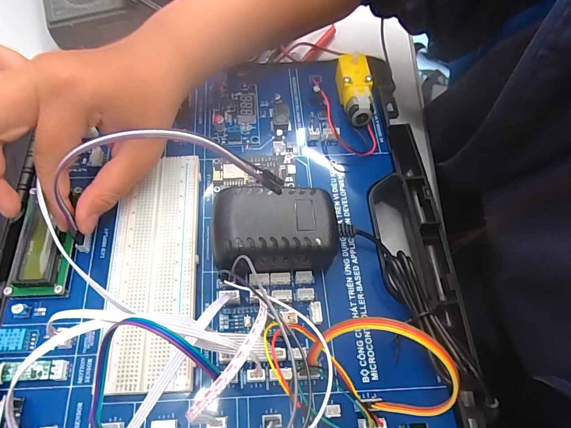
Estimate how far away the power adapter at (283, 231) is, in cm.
22.6
